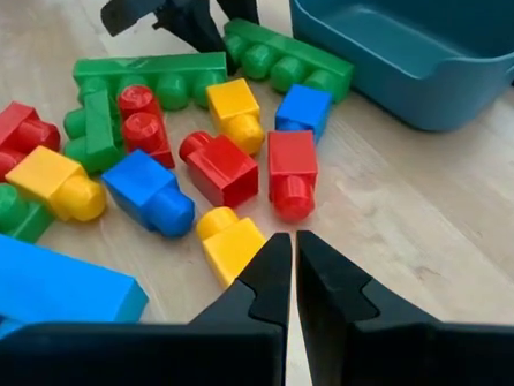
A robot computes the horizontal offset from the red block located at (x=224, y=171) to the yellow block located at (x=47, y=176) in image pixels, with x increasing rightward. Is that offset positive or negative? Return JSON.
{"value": "negative"}
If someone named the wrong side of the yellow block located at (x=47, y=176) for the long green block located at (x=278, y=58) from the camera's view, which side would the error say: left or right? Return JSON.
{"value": "left"}
